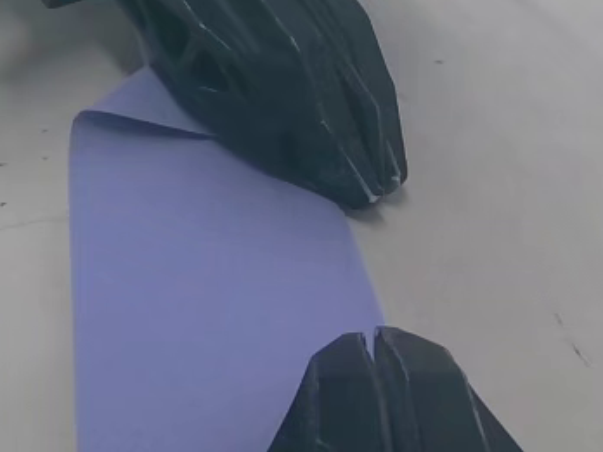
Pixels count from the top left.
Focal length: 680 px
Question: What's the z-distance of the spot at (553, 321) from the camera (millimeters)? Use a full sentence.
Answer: The camera sees the spot at (553, 321) at a depth of 116mm.

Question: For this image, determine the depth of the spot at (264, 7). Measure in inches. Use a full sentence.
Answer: Along the camera's viewing axis, the spot at (264, 7) is 4.4in out.

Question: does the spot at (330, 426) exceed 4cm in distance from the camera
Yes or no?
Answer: Yes

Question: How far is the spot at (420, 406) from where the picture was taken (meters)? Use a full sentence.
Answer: Seen from the camera, the spot at (420, 406) lies at a depth of 0.070m.

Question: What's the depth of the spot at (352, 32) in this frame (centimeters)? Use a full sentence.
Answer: The z-distance from the camera to the spot at (352, 32) is 12.1cm.

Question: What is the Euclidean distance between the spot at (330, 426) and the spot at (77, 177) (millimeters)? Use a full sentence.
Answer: The segment joining the spot at (330, 426) and the spot at (77, 177) has a length of 73mm.

